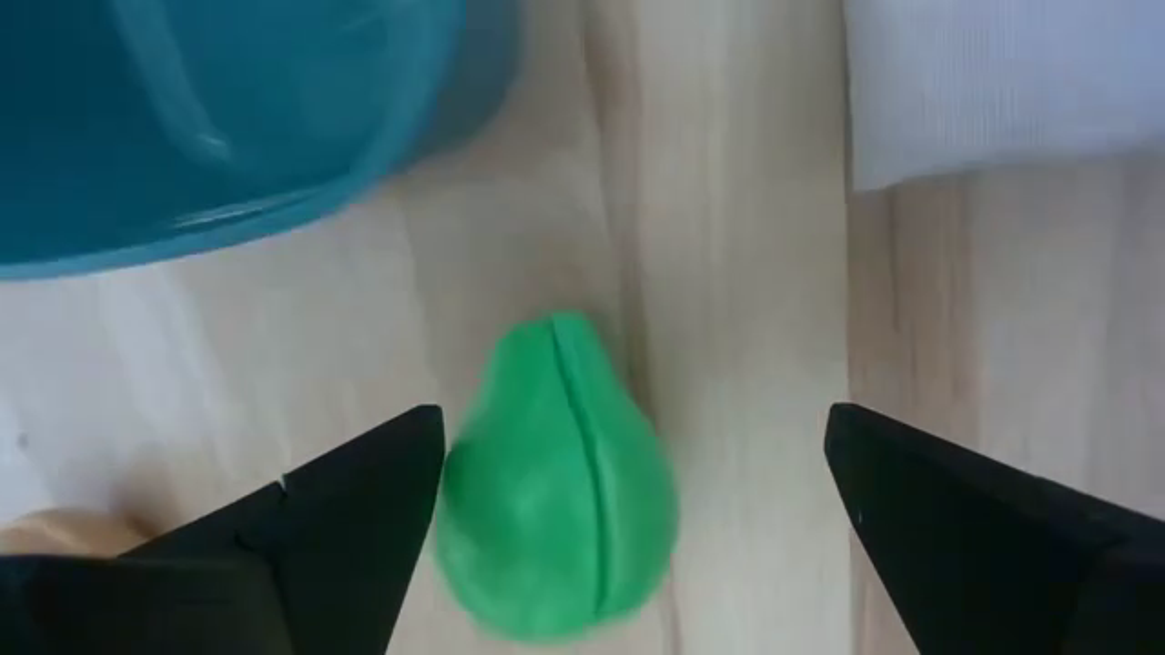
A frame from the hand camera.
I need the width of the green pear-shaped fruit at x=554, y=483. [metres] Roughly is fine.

0.05 m.

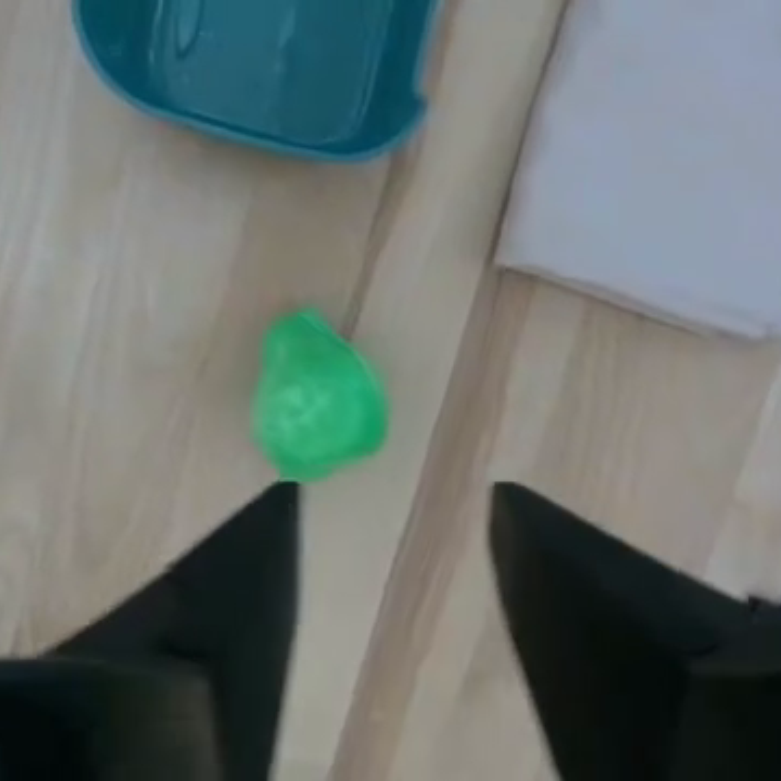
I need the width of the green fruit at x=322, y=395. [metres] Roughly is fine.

0.05 m.

